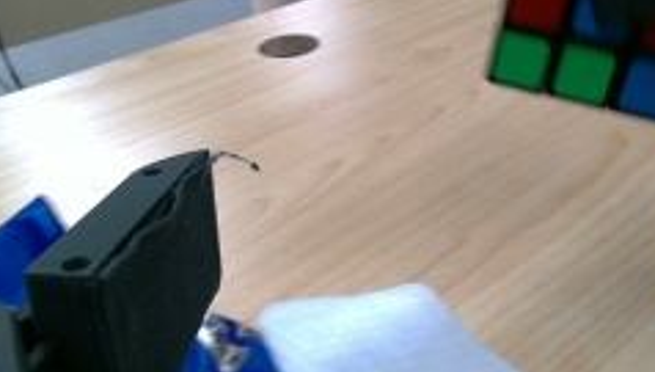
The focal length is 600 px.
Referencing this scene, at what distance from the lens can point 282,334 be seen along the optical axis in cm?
17.6

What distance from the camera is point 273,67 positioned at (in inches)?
17.76

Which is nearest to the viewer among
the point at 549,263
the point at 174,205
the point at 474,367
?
the point at 174,205

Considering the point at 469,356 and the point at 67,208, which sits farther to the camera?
the point at 67,208

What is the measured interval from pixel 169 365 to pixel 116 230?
0.78 inches

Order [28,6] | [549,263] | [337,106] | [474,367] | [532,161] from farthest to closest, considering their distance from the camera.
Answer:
1. [28,6]
2. [337,106]
3. [532,161]
4. [549,263]
5. [474,367]

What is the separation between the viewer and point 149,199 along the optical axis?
0.271 ft

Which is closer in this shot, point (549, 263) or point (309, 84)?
point (549, 263)

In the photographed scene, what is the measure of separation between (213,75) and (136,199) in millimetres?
382

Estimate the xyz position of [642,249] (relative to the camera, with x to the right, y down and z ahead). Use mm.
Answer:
(141, 28, 255)

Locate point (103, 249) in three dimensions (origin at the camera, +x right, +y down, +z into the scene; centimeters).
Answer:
(-2.6, 0.7, 7.2)

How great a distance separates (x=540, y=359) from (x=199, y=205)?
6.61 inches

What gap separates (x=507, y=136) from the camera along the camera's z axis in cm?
34.3

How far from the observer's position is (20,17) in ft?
4.75

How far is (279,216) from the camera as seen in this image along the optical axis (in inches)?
11.90

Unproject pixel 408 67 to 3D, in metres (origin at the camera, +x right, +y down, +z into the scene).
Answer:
(0.060, -0.086, 0.431)

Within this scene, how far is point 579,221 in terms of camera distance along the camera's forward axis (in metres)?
0.27

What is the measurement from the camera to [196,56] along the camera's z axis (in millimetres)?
483

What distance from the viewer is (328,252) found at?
0.28m

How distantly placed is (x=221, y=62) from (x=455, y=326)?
34.7 centimetres

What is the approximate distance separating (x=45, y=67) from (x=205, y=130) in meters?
1.35
